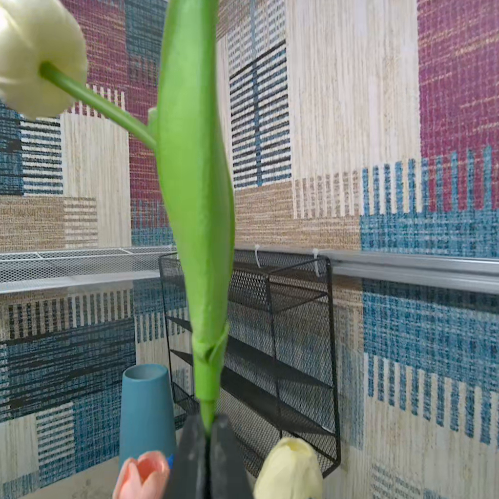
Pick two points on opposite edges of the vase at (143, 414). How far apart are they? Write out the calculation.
Actual size ~ 7.9 cm
Endpoints: (120, 414), (173, 414)
Apparent size = 173 - 120 = 53 px
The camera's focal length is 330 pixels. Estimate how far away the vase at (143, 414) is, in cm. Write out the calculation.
Depth = focal length * actual size / apparent size = 330 * 7.9 / 53 = 49.2 cm
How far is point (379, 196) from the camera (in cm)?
44.6
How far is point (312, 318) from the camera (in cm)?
55.9
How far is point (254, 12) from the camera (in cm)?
60.3
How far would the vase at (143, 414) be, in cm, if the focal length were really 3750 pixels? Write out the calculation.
Depth = focal length * actual size / apparent size = 3750 * 7.9 / 53 = 559.0 cm
